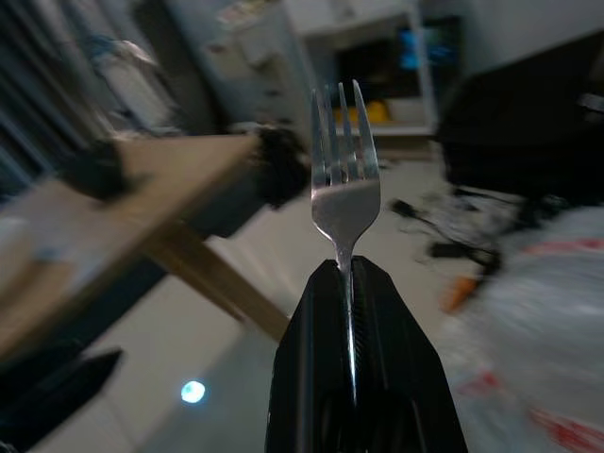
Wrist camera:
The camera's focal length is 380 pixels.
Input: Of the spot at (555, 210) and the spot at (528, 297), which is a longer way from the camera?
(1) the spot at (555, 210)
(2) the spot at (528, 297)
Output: 1
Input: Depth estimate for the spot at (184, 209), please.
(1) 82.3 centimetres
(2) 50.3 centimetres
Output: 2
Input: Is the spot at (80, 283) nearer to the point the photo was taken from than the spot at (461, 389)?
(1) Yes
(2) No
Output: 1
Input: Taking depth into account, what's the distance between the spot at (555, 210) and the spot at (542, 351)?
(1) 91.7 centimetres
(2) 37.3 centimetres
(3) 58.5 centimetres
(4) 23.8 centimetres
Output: 3
